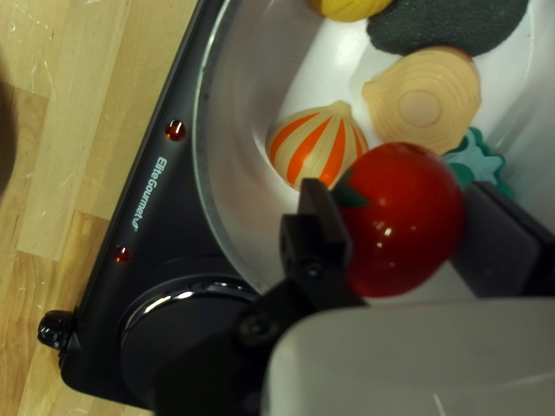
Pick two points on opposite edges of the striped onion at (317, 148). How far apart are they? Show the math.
Real span ≈ 4.7 cm
Opposite edges: (274, 169), (360, 128)
Apparent span = sqrt((360 - 274)^2 + (169 - 128)^2) = 95 px
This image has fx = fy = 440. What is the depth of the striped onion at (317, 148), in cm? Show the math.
Depth = focal length * real span / apparent span = 440 * 4.7 / 95 = 21.8 cm
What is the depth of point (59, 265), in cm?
37.0
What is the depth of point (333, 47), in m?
0.209
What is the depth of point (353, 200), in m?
0.145
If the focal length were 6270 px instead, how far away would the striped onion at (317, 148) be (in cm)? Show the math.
Depth = focal length * real span / apparent span = 6270 * 4.7 / 95 = 310.2 cm
